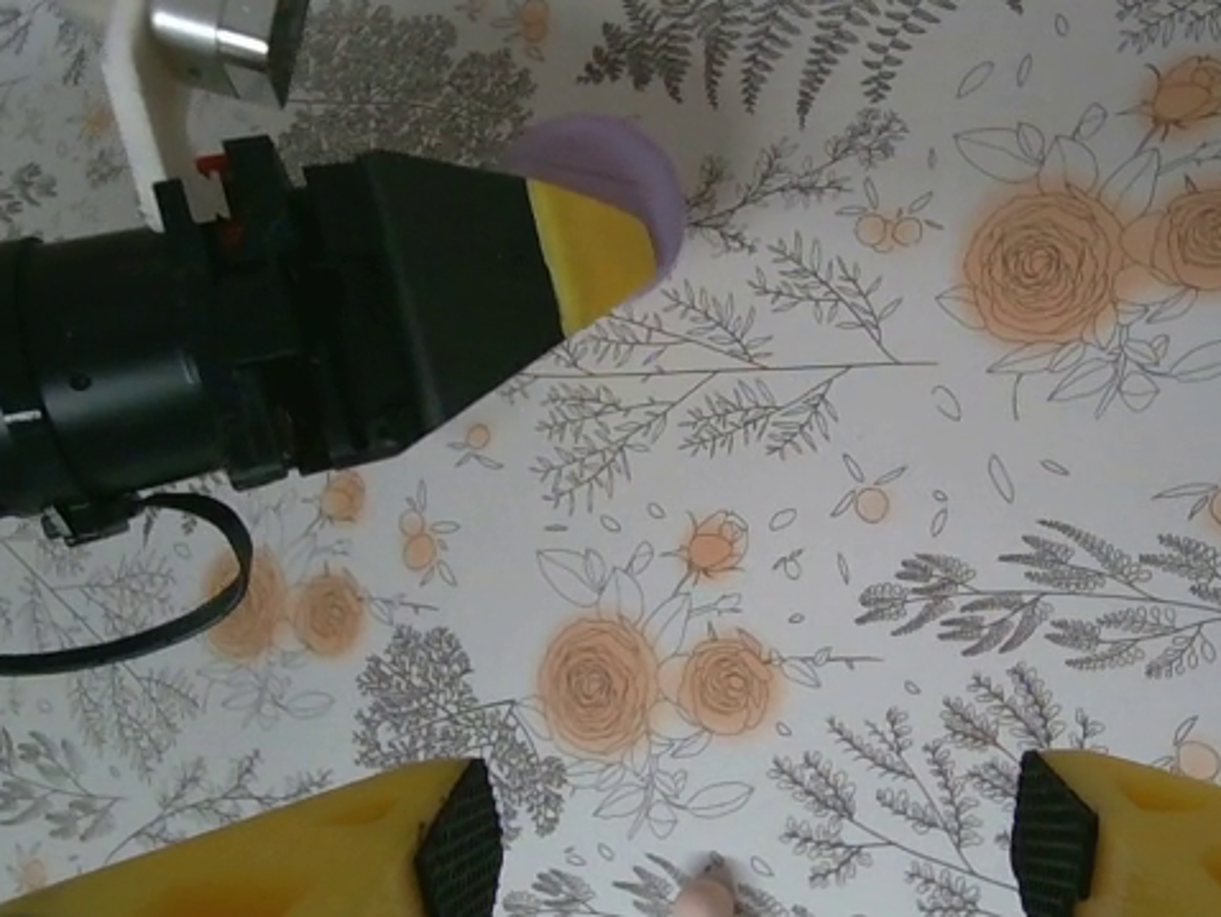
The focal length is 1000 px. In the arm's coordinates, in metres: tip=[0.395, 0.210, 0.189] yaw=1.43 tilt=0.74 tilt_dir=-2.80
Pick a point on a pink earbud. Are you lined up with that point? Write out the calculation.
Pink earbud: pixel (706, 905)
Spot straight below the gripper: (1021, 687)
Error right in the picture ≈ -0.084 m
Error up in the picture ≈ -0.056 m
Picture right, in the arm's axes = (cos(yaw), sin(yaw)) = (cos(1.43), sin(1.43)) = (0.140, 0.990)
Picture up, in the arm's axes = (-sin(yaw), cos(yaw)) = (-0.990, 0.140)
Move = error right · picture right + error up · picture up = -0.084 · (0.140, 0.990) + (-0.056) · (-0.990, 0.140) = (0.044, -0.091) m
New position = tip + move = (0.395, 0.210) + (0.044, -0.091) = (0.439, 0.119) m
Distance to move = √(0.044² + (-0.091)²) = 0.101 m
Lined up (within 0.02 m)? 0.101 ≥ 0.02, so no
